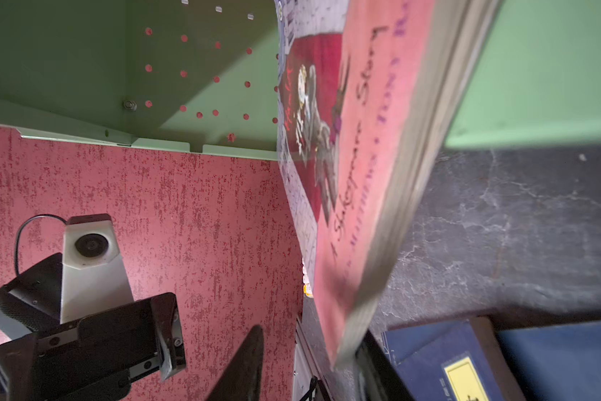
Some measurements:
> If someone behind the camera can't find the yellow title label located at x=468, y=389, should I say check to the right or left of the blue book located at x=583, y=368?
Left.
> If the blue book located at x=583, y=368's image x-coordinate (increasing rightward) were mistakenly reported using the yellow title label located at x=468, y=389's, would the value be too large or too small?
Too small.
